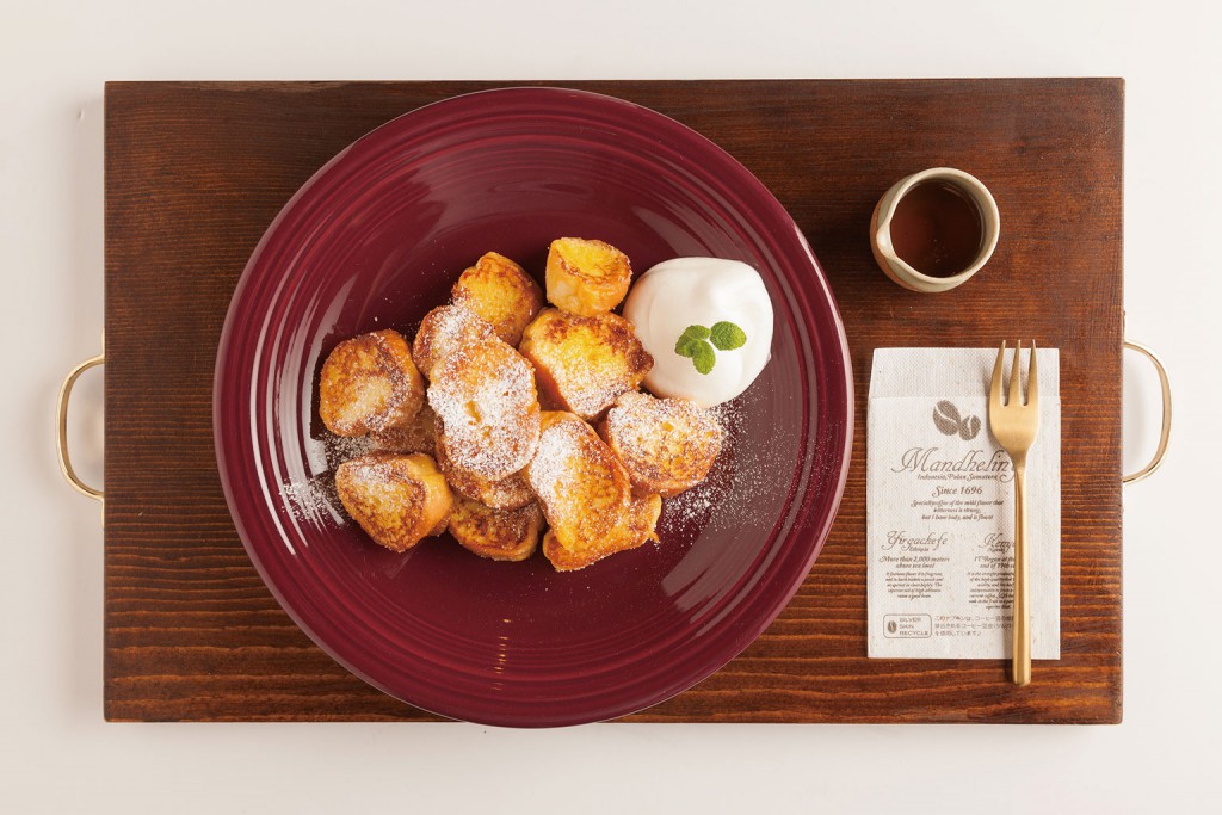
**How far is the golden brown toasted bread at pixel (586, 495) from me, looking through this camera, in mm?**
446 mm

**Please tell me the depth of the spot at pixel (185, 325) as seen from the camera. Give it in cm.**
49.2 cm

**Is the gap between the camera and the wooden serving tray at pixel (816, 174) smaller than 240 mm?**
no

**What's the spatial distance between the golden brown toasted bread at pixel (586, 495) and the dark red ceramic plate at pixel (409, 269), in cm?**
11.9 cm

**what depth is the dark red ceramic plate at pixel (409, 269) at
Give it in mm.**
468 mm

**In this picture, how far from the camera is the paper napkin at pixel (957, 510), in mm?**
498 mm

